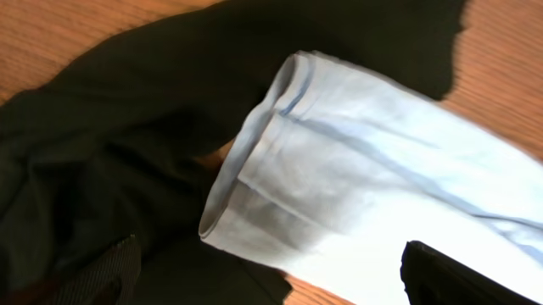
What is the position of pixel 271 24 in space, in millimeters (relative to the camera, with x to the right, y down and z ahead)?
(-1, -77, 164)

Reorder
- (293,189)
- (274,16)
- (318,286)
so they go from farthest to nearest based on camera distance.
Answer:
(318,286)
(293,189)
(274,16)

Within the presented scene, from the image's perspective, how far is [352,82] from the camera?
17.1 cm

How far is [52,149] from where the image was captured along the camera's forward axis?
182mm

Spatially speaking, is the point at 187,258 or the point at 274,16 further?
the point at 187,258

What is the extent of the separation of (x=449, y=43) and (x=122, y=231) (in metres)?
0.260

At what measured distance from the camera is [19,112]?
16.9 centimetres

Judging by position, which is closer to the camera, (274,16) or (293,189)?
(274,16)

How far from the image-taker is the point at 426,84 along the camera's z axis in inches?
6.99

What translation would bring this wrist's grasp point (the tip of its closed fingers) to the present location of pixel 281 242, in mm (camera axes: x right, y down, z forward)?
(7, 29, 99)

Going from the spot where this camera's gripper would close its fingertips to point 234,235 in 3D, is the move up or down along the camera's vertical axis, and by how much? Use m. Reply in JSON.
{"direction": "down", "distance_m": 0.022}

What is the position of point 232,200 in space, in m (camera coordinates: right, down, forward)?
(-0.027, 0.032, 0.187)

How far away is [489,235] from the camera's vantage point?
0.677 ft

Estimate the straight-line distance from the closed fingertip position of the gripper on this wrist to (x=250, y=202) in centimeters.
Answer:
9.6

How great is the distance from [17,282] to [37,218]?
57 mm

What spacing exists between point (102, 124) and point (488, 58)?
27.2cm

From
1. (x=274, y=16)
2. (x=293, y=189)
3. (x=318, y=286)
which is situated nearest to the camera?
(x=274, y=16)

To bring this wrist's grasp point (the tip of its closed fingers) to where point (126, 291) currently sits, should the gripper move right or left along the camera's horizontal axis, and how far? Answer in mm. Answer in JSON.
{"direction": "left", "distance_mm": 45}

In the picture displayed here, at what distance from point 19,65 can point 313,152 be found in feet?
0.729

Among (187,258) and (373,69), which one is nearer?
(373,69)

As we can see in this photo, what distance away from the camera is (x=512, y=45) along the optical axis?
0.639 ft

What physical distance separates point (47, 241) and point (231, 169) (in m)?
0.134

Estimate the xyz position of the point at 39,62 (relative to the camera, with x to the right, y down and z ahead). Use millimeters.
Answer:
(-170, -66, 199)

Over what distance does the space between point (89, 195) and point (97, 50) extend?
106 mm

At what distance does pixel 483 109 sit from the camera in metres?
0.202

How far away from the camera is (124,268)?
0.085 metres

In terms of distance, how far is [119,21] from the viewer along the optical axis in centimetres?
19.4
